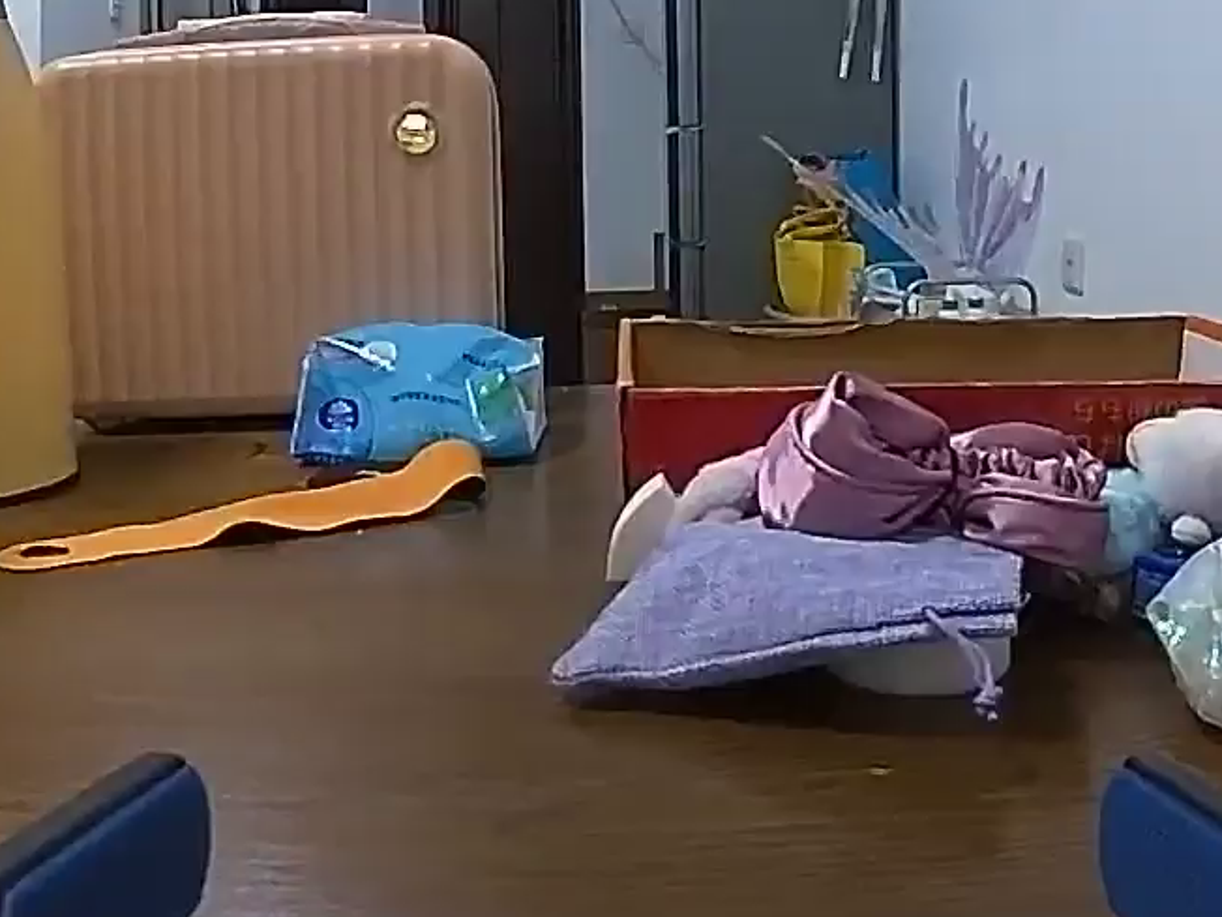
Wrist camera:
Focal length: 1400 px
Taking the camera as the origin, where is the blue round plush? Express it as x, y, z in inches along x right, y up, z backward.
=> 6.7, -1.6, -18.8
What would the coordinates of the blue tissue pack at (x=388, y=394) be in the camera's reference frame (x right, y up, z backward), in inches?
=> -5.7, 0.6, -28.9
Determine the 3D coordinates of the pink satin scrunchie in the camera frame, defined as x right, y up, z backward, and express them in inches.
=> 2.4, -0.5, -17.1
